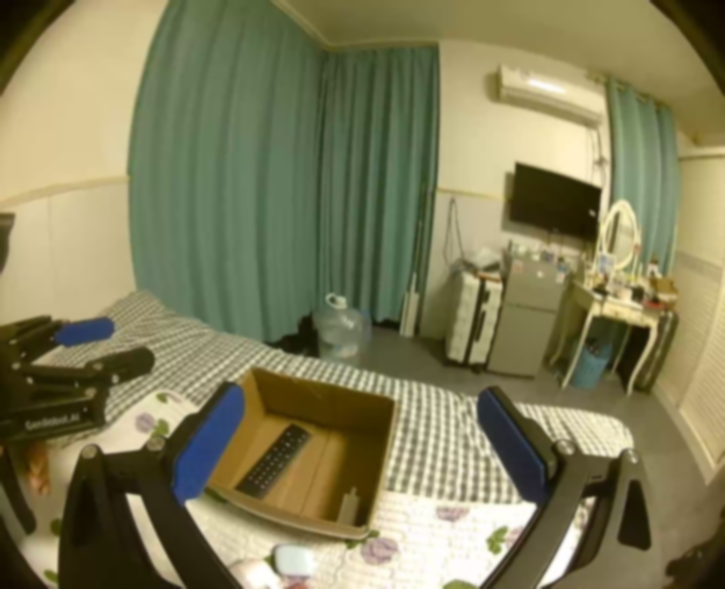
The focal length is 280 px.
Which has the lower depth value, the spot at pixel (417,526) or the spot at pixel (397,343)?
Should be the spot at pixel (417,526).

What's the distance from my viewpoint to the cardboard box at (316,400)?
The depth is 39.6 cm.

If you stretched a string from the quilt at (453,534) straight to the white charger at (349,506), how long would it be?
It's about 14.9 cm.

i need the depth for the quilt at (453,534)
26.4 cm from the camera.

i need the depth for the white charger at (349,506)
Somewhere near 29.1 cm.

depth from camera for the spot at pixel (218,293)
About 133.9 cm.

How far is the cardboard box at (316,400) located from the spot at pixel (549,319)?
Estimated: 170.9 cm.

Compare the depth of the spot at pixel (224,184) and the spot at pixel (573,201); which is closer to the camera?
The spot at pixel (224,184), I think.

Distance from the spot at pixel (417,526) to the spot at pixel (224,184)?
Around 146.8 cm, point to point.

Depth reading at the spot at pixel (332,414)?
40.6 cm.

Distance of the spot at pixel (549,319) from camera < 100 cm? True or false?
False.

